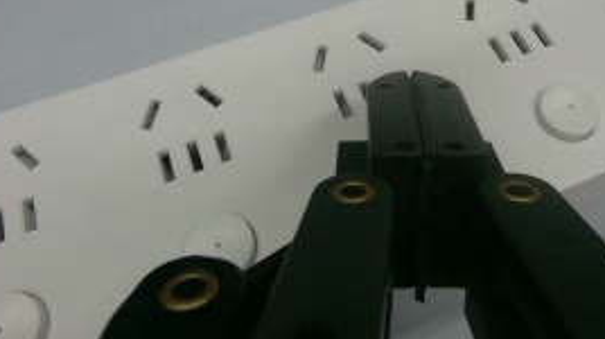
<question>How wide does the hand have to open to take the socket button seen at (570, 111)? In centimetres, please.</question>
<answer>1.5 cm.</answer>
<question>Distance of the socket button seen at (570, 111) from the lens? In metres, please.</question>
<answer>0.118 m.</answer>
